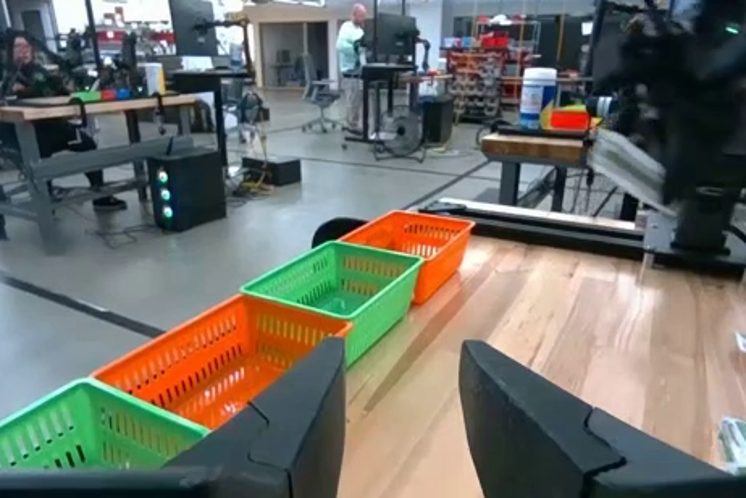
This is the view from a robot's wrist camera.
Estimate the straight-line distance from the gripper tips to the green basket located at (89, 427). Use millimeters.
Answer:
The gap between the jaw tips and the green basket located at (89, 427) is about 288 millimeters.
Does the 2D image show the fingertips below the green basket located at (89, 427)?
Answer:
No.
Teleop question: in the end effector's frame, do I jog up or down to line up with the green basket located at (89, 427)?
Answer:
In the gripper's frame, the vertical direction toward the green basket located at (89, 427) is down.
